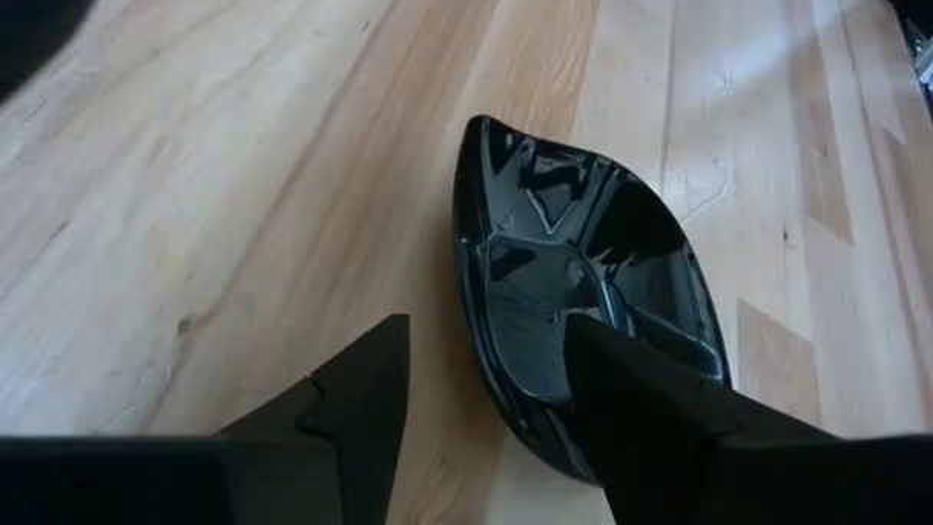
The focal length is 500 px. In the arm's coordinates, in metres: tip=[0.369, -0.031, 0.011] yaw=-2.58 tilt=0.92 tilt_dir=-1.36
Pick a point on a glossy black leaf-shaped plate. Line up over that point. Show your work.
Glossy black leaf-shaped plate: pixel (588, 286)
Spot straight below the gripper: (451, 364)
Error right in the image ≈ 0.031 m
Error up in the image ≈ 0.019 m
Image right, in the arm's axes = (cos(yaw), sin(yaw)) = (cos(-2.58), sin(-2.58)) = (-0.846, -0.533)
Image up, in the arm's axes = (-sin(yaw), cos(yaw)) = (0.533, -0.846)
Move = error right × image right + error up × image up = 0.031 × (-0.846, -0.533) + 0.019 × (0.533, -0.846) = (-0.016, -0.033) m
Goal = tip + move = (0.369, -0.031) + (-0.016, -0.033) = (0.353, -0.064) m
Length of the move = √((-0.016)² + (-0.033)²) = 0.037 m
Lined up before moving (within 0.02 m)? 0.037 ≥ 0.02, so no
